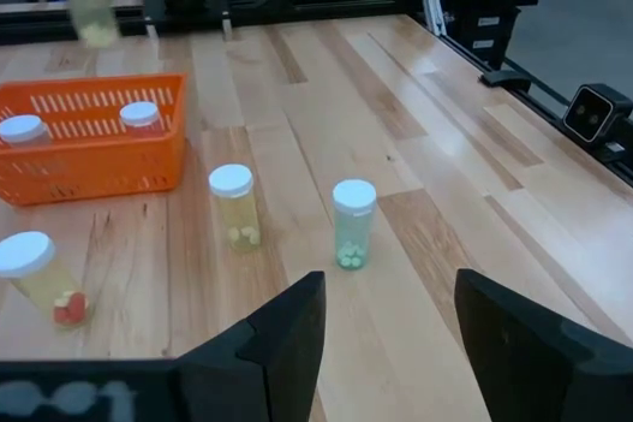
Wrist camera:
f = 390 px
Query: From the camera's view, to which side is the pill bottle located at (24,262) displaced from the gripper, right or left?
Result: left
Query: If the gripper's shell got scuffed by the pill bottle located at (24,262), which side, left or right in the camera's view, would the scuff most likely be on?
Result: left
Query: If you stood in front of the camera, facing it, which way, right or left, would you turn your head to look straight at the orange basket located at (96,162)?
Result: right
